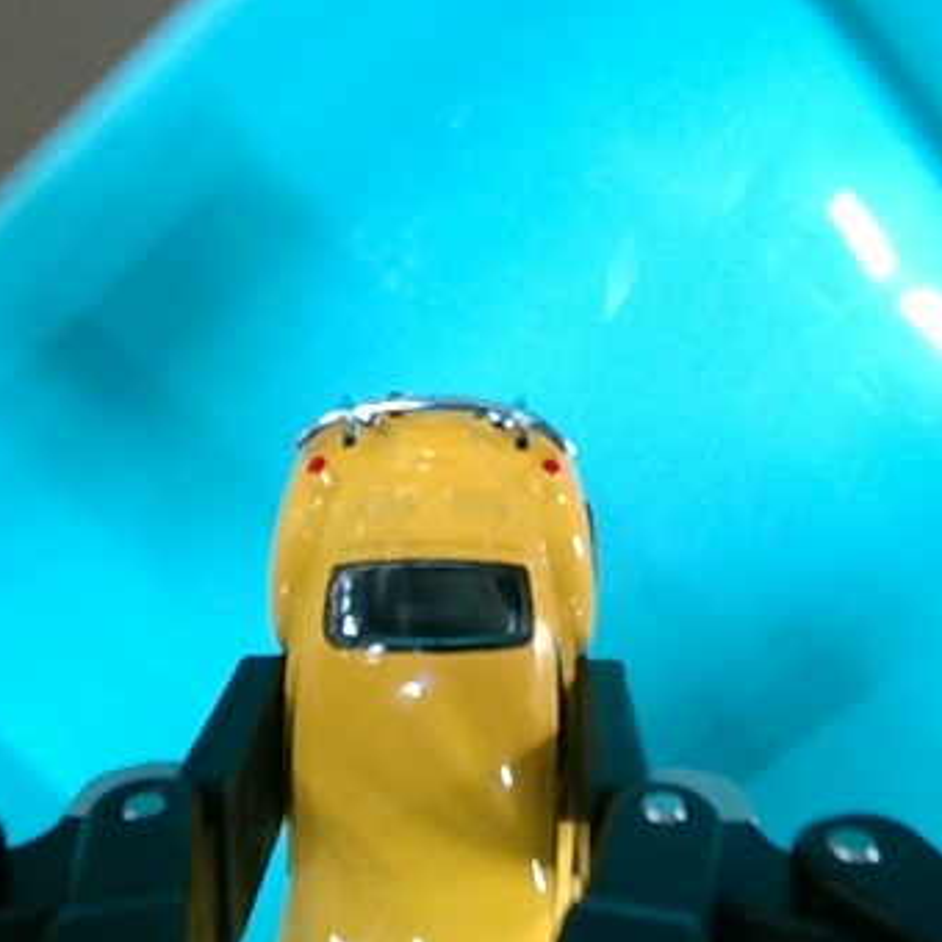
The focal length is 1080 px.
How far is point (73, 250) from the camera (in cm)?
23.9
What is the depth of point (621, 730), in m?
0.14
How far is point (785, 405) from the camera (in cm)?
27.8
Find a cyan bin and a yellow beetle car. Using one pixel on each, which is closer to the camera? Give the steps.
Cyan bin: pixel (732, 84), depth ≈ 26.0 cm
Yellow beetle car: pixel (436, 533), depth ≈ 14.9 cm
Depths: 14.9 < 26.0
Closer: yellow beetle car
